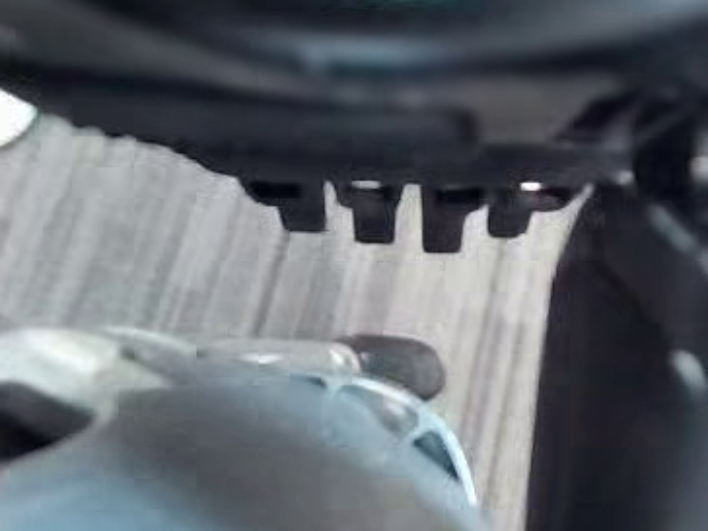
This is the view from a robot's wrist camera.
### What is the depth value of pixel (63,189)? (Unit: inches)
23.9

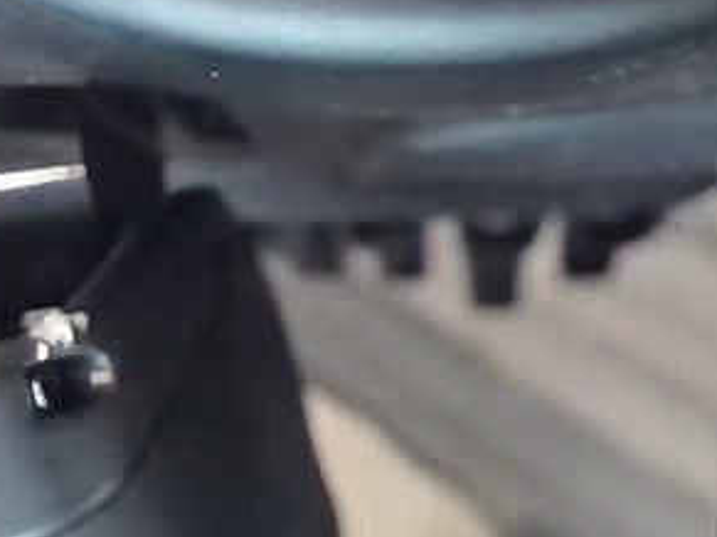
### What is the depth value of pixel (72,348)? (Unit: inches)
2.1

